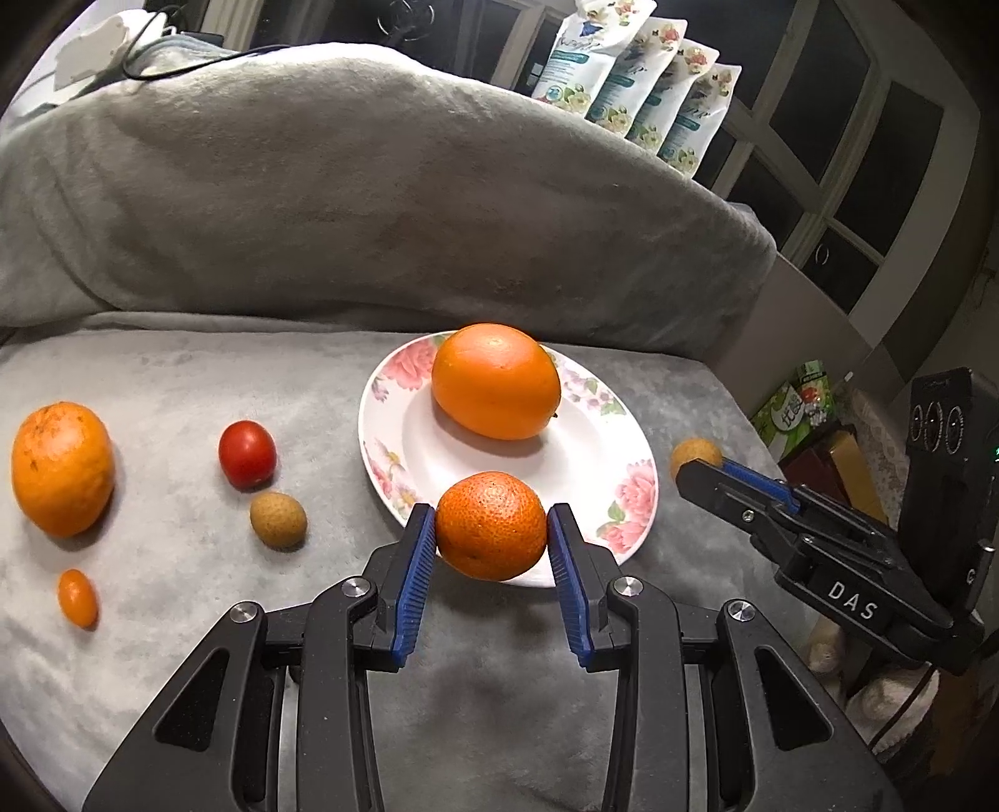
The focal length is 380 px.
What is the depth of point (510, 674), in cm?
14.5
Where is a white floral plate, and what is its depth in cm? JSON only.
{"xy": [625, 462], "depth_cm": 23.6}
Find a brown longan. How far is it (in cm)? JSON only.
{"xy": [278, 520], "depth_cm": 14.4}
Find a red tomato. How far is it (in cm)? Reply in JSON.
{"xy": [247, 453], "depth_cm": 15.7}
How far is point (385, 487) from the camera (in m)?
0.16
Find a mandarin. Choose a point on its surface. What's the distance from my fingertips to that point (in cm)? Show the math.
Where the fingertips would meet: pixel (491, 514), depth ~ 13.1 cm
Mandarin: pixel (492, 525), depth ~ 10.8 cm
Ahead = object depth - fingertip depth = 10.8 - 13.1 = -2.3 cm
Right of the fingertips ~ 0.0 cm
Down from the fingertips ~ -0.3 cm
Straight-line distance = sqrt(ahead**2 + right**2 + down**2) = sqrt((-2.3)**2 + 0.0**2 + (-0.3)**2) = 2.3 cm
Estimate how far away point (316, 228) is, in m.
0.20
